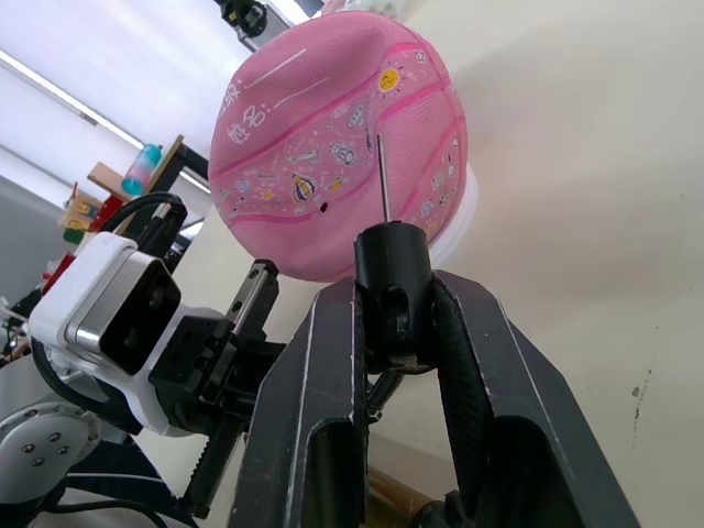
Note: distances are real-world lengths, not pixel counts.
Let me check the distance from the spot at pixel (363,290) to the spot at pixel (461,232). 0.198 m
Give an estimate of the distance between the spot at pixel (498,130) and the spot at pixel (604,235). 0.130 m
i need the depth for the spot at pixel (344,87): 0.248 m
